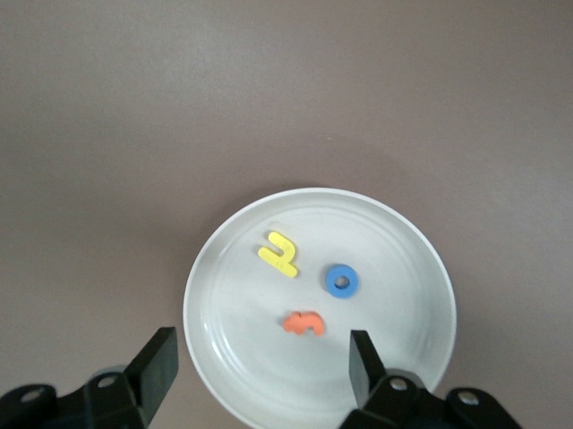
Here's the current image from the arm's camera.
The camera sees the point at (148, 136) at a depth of 27.0 cm.
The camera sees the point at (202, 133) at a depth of 26.6 cm.
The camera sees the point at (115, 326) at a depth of 29.4 cm.
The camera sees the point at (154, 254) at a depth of 28.2 cm.
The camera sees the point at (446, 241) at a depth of 26.2 cm.
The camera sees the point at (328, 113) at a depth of 25.6 cm.
